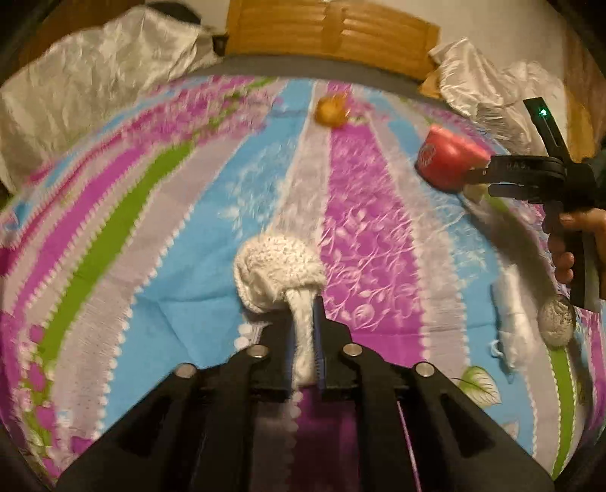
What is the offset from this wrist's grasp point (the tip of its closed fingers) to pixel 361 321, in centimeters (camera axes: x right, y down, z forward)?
(3.5, 1.0, 0.6)

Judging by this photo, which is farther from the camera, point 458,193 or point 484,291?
point 458,193

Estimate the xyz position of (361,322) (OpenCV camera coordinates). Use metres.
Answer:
(0.035, 0.045, 0.136)

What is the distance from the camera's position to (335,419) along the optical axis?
3.84 inches

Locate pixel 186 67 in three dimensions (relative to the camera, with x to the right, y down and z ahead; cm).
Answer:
(-63.0, -97.7, 82.2)

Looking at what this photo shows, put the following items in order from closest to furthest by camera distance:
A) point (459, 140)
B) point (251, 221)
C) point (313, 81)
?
point (251, 221), point (459, 140), point (313, 81)

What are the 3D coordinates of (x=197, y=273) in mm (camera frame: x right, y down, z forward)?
(-72, 16, 142)

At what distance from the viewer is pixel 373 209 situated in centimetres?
20.0

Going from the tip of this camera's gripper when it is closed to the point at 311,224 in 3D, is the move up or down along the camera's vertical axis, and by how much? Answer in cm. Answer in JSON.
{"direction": "up", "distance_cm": 5.4}

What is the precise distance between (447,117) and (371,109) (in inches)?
15.43

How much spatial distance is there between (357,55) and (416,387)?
1800mm

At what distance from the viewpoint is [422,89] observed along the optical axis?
858 millimetres

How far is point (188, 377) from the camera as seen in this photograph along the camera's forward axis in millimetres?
58

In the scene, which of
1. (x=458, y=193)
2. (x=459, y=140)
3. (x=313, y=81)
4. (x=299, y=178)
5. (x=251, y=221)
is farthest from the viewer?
(x=313, y=81)

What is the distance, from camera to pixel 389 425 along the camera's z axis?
0.04 metres

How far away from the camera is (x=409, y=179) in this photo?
25.7cm

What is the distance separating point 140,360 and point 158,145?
0.29m

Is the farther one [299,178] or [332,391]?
[299,178]

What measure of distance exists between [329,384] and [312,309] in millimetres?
48

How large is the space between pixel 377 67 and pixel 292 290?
5.824 ft

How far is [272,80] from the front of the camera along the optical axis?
565 mm

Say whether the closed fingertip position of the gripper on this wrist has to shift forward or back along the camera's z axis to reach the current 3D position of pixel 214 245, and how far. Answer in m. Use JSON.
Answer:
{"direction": "forward", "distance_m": 0.028}

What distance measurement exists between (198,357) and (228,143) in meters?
0.26

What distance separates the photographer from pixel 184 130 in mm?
299

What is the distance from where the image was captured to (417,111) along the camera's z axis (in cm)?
55.3

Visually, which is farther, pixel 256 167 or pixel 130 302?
pixel 256 167

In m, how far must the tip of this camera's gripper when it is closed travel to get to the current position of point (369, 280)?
0.05
